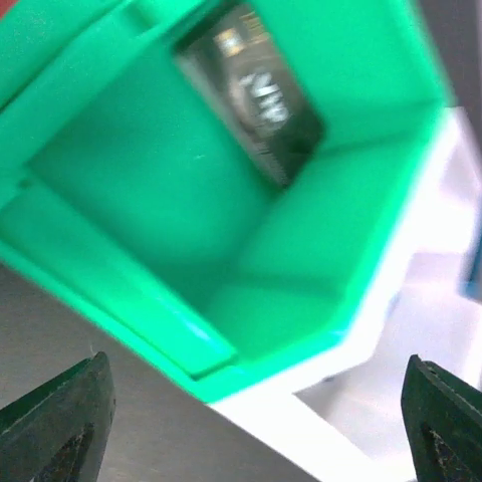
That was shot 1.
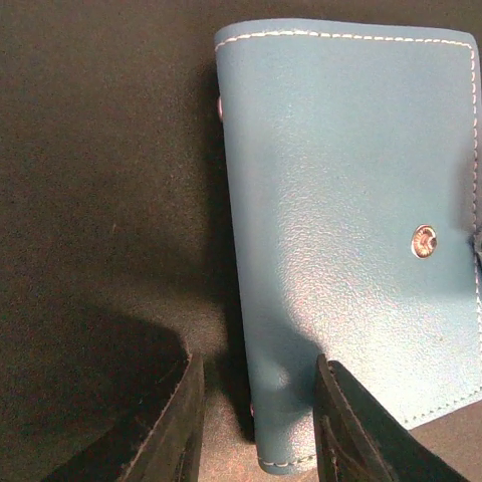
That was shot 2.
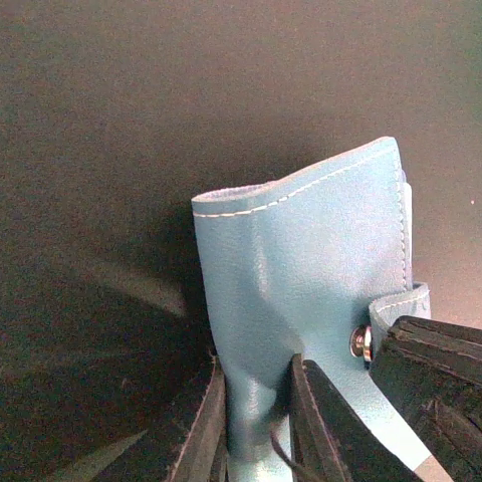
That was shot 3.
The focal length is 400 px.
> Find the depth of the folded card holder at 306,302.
~9.1 centimetres
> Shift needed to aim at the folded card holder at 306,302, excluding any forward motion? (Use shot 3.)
1.1 centimetres to the right and 2.0 centimetres up
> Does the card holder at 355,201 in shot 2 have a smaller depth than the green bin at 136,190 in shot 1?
Yes
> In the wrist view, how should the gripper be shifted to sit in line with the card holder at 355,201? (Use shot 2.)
2.3 centimetres to the right and 4.0 centimetres up
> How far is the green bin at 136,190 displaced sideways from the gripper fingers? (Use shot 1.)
5.3 centimetres to the left
